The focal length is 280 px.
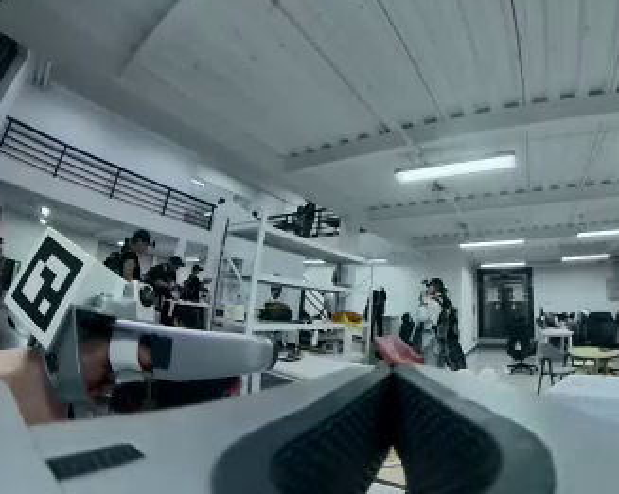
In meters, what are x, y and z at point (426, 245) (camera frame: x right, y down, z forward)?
(2.056, -0.014, 4.754)

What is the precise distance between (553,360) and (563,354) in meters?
0.152

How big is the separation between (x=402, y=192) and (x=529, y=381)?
11.727 feet

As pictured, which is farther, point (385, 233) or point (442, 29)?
point (385, 233)

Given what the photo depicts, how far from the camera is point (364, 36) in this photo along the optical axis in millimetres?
1583

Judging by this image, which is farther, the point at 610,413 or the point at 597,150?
the point at 597,150

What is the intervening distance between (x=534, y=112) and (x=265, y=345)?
99.09 inches

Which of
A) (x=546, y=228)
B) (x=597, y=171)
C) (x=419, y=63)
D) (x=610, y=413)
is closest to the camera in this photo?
(x=610, y=413)

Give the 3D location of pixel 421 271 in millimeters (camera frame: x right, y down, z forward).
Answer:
(2018, 481, 4949)

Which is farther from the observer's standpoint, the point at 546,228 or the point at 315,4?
the point at 546,228

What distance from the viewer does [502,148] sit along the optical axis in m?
2.326

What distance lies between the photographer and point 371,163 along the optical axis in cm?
314.5

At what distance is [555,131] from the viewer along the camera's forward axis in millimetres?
1831

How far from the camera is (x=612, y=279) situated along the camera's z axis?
3315 millimetres

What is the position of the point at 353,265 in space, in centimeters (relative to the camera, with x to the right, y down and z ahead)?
(59.2, 26.8, 394.9)

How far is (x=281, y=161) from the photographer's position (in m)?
3.377

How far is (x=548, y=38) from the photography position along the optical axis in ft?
3.602

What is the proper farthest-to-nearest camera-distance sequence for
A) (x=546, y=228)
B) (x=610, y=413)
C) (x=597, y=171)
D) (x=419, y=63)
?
(x=546, y=228)
(x=597, y=171)
(x=419, y=63)
(x=610, y=413)

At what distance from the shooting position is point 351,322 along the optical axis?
3.385m

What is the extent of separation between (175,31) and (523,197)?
4.194 metres

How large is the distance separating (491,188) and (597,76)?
213.0 cm

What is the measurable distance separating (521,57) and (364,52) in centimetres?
111.5

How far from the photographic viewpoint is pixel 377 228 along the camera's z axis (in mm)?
4721
